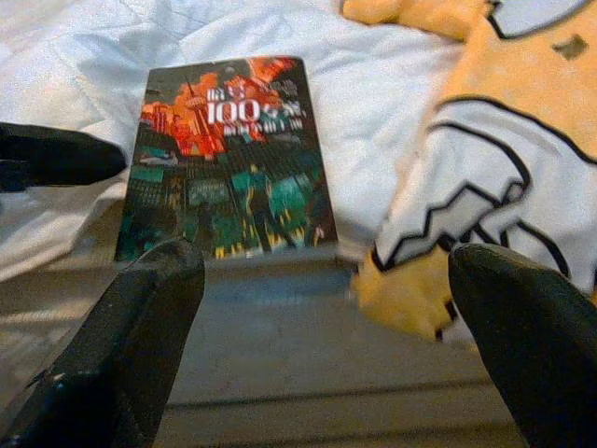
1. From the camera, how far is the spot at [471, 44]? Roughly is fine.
12 inches
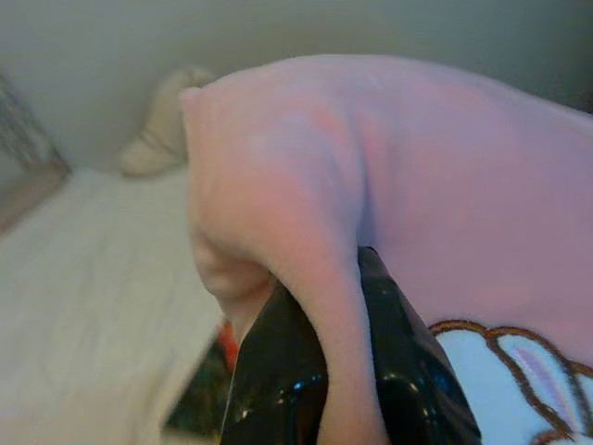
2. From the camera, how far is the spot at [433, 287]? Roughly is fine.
4 inches
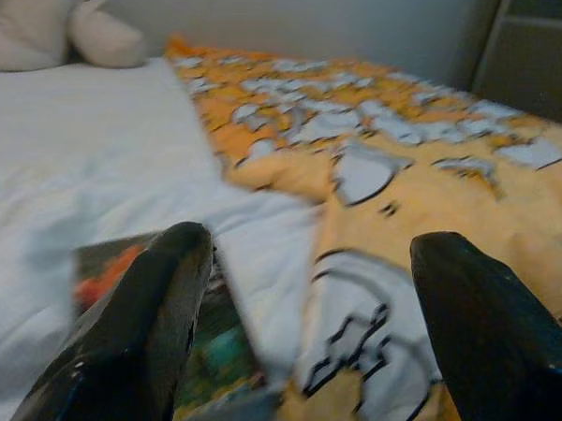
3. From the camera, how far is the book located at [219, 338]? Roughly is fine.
13 inches
